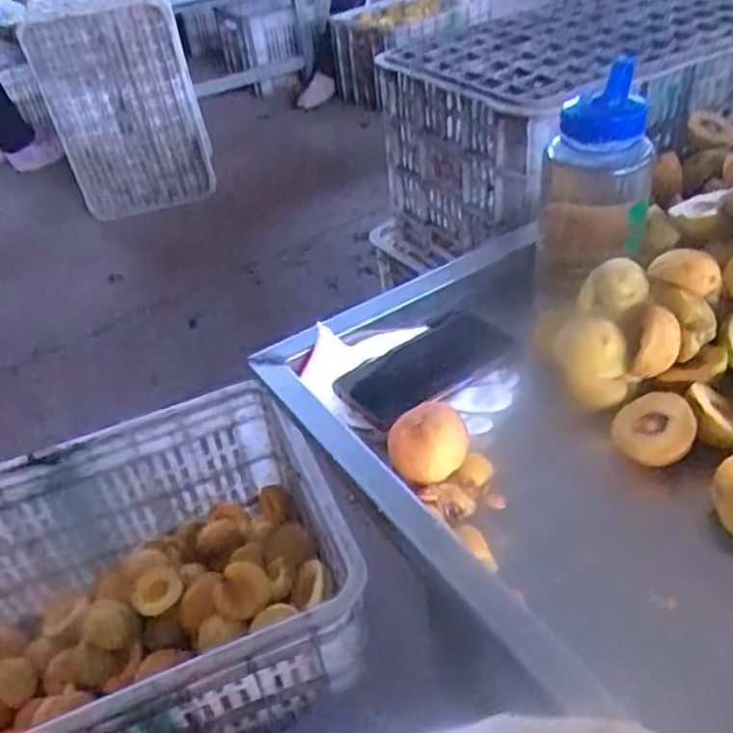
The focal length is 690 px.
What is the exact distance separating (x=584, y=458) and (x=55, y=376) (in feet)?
4.186

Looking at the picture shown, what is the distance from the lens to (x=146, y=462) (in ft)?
2.926

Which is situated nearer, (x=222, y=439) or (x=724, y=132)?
(x=724, y=132)

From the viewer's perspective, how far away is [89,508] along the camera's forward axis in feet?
2.928

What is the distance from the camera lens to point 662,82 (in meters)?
0.792

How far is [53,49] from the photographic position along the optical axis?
2111mm

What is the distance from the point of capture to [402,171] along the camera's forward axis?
101.8 cm

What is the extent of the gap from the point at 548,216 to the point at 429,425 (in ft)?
0.825

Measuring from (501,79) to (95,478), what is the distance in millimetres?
691

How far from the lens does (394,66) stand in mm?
937

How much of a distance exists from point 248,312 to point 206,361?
0.167 meters

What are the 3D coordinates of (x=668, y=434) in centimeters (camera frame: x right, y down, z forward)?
(22.1, 5.0, 50.5)

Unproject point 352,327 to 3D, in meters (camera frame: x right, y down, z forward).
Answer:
(-0.013, -0.035, 0.623)

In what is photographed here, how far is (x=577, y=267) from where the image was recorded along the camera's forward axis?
2.193 feet

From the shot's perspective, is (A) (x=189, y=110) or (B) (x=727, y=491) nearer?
(B) (x=727, y=491)

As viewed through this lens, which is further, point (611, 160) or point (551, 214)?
point (551, 214)

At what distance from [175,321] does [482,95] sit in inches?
38.51

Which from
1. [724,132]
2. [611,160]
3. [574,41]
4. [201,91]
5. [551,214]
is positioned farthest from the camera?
[201,91]

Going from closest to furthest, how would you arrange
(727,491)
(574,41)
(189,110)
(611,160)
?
(727,491), (611,160), (574,41), (189,110)

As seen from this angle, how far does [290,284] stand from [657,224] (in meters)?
1.172

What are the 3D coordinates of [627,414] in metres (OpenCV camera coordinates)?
(0.203, 0.037, 0.538)

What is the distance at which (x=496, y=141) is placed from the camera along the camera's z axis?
0.789m

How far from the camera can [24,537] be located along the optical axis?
87.7 centimetres
